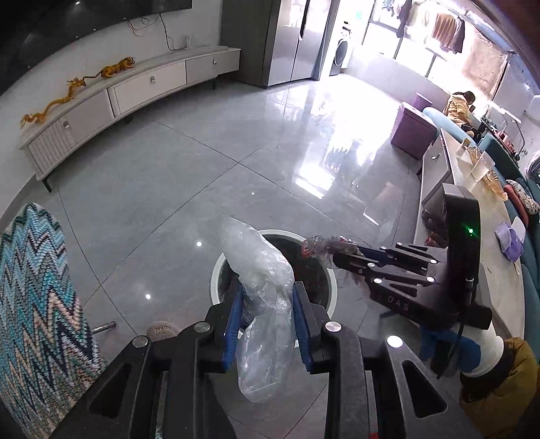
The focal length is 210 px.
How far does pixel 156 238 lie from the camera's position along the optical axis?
68.4 cm

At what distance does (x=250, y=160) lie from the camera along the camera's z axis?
95.1 centimetres

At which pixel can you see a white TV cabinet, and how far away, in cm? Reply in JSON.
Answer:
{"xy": [128, 91], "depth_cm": 85.1}

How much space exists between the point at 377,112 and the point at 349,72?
170.0cm

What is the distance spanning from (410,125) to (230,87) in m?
1.530

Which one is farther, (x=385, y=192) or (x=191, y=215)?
(x=385, y=192)

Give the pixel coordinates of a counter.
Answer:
[473, 189]

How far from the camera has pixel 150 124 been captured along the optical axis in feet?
3.529

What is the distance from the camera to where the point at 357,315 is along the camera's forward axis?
0.629m

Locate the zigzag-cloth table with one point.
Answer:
(37,304)

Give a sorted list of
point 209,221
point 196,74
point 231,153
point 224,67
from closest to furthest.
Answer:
point 209,221
point 231,153
point 196,74
point 224,67

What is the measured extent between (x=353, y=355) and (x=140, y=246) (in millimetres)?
774

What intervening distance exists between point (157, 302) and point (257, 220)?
459 millimetres

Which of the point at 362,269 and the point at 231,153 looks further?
the point at 231,153

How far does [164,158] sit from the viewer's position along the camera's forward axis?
2.985 ft

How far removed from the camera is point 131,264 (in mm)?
620

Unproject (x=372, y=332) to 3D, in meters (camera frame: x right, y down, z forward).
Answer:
(0.366, 0.337, 0.599)

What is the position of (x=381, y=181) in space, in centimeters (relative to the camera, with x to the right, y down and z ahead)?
(64.8, -30.2, 102.1)

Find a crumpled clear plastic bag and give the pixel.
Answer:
(260,284)

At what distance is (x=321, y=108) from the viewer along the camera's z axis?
56.80 inches

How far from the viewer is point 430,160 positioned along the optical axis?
86.8 cm

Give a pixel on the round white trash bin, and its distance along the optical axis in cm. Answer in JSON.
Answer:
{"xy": [219, 270], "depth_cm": 38.7}
